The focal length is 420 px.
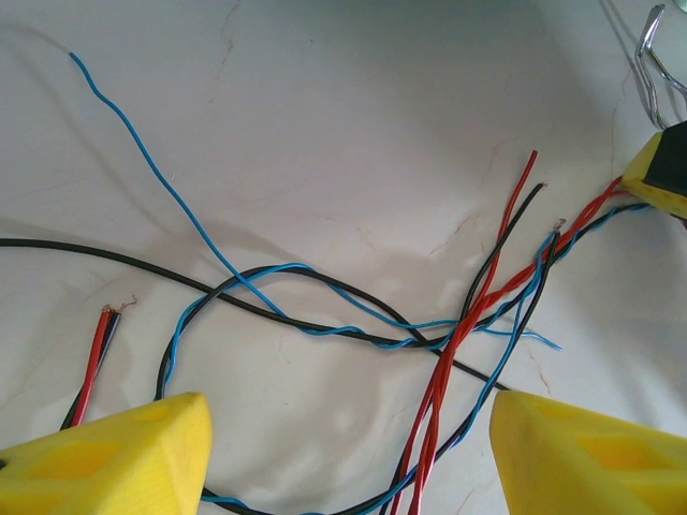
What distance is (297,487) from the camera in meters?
0.196

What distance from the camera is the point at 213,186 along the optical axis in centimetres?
19.6

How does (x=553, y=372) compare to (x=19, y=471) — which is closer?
(x=19, y=471)

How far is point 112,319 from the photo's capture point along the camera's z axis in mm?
174

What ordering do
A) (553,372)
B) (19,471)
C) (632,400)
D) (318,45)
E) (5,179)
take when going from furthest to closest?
(632,400) > (553,372) > (318,45) > (5,179) > (19,471)

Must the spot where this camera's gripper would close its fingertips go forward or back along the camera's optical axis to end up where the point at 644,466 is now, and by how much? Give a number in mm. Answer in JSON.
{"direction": "back", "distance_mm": 27}

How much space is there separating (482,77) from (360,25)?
0.277ft

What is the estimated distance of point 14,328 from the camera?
0.163 m

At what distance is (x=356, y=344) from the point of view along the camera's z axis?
0.214 m

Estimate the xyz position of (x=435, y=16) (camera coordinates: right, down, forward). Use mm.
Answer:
(55, -146, 255)

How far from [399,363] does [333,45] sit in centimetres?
17.4

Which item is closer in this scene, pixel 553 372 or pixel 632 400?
pixel 553 372

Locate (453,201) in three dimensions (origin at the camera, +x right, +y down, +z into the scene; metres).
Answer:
(0.063, -0.032, 0.245)

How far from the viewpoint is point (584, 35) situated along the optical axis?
0.991 feet

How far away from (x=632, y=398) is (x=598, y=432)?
268mm

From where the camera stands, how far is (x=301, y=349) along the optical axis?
203 millimetres

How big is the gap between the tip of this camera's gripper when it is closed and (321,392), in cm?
11.6

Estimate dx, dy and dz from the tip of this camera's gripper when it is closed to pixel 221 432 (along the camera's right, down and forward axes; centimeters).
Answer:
(-5.6, 4.3, 9.3)

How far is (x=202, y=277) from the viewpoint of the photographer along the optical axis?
19.0 cm

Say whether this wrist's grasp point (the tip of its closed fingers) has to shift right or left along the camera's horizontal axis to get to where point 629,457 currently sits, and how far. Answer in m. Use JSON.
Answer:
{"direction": "right", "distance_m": 0.047}

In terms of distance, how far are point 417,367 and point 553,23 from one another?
0.256 m

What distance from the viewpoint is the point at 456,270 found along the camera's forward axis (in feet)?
0.789

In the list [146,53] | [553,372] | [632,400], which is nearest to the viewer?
[146,53]

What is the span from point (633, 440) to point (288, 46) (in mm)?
217

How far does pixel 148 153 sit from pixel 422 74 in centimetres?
15.8

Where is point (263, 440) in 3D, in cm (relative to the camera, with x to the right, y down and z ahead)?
(-3.7, 8.4, 19.3)

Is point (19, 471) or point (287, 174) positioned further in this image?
point (287, 174)
